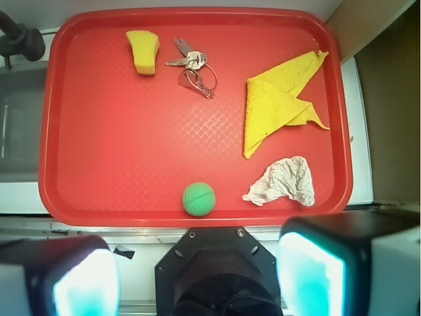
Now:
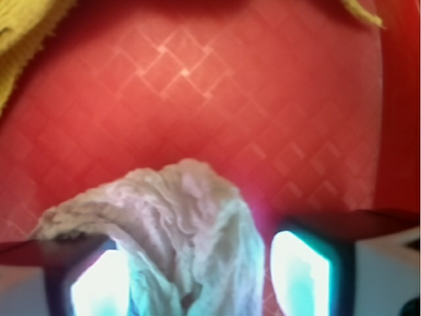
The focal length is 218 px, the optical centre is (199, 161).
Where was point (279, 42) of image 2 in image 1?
[308, 134]
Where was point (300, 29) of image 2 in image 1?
[312, 132]
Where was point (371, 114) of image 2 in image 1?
[330, 147]
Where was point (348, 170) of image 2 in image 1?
[326, 159]
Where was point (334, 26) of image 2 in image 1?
[319, 130]
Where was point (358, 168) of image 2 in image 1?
[329, 159]
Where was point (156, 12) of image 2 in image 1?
[285, 130]
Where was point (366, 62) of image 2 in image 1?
[327, 136]
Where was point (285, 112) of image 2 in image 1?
[310, 147]
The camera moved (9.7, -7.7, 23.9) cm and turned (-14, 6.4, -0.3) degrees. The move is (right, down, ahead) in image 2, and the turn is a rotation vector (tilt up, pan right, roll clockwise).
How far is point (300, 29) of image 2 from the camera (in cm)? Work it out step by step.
Match in image 1: (312, 132)
Lens distortion: too large to triangulate
Depth by eye ≈ 5.5 cm
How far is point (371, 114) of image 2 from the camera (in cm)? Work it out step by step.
Match in image 1: (330, 147)
Lens distortion: too large to triangulate
Depth by eye ≈ 6.1 cm
